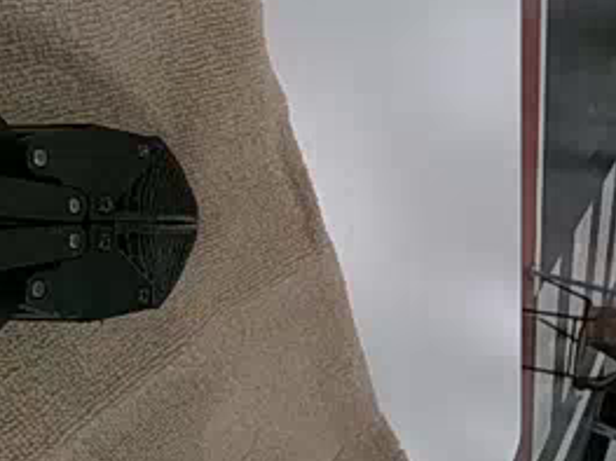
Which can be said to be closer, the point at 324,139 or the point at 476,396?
the point at 324,139

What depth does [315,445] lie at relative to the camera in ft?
0.997

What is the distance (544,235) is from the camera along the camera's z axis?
3.509 metres

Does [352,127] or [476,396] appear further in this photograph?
[476,396]

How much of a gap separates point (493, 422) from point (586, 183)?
4263 millimetres

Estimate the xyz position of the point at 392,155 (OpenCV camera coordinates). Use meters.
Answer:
(0.054, -0.048, 0.318)

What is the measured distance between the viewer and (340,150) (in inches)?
10.96

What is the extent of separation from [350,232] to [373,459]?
7.15 inches

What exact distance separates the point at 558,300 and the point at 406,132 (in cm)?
430.6

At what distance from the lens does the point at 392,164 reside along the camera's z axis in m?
0.320

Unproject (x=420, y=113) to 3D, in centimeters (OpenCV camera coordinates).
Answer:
(7.6, -7.8, 33.2)

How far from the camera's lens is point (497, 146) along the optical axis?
17.60 inches

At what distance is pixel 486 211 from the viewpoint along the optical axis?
17.91 inches

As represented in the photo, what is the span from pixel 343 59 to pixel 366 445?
26.2cm

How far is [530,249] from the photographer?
331.4 cm

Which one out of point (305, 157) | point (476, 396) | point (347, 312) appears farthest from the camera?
point (476, 396)

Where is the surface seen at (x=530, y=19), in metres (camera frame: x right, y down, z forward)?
(1.226, -1.164, 2.651)

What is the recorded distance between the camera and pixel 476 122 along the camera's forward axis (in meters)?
0.403

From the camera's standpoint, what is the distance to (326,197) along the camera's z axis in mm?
277

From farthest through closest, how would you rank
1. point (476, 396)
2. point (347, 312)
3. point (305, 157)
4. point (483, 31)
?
point (476, 396) > point (483, 31) > point (347, 312) > point (305, 157)

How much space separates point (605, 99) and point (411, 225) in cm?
477.3

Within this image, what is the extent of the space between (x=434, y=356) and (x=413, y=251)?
11.8 centimetres

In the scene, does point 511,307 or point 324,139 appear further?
point 511,307
